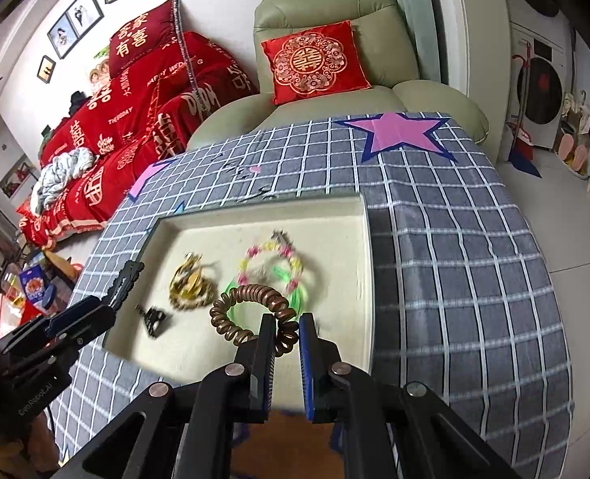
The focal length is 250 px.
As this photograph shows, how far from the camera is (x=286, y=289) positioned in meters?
0.233

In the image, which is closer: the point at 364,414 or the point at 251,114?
the point at 364,414

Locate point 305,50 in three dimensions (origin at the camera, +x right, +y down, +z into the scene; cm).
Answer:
(5.3, -79.0, 80.8)

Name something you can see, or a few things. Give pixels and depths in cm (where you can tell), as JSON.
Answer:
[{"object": "brown spiral hair tie", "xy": [247, 303]}, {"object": "small black clip", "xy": [153, 318], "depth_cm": 23.9}, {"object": "grey checked cloth", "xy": [452, 233], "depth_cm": 23.4}]

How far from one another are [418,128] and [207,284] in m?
0.433

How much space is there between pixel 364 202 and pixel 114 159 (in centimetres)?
149.7

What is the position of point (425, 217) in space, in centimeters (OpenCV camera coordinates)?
(14.9, -2.8, 25.5)

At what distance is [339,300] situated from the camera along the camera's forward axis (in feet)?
0.722

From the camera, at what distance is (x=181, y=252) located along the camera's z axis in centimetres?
31.4

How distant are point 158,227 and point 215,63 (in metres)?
1.395

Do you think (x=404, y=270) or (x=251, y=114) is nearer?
(x=404, y=270)

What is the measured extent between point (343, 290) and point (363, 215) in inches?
3.55

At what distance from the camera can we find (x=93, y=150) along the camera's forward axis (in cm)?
145.0

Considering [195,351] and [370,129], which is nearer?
[195,351]

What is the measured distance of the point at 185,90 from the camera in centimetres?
93.3

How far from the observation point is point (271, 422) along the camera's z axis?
162 millimetres

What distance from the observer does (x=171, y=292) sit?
0.262 m

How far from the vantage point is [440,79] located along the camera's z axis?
0.861 m
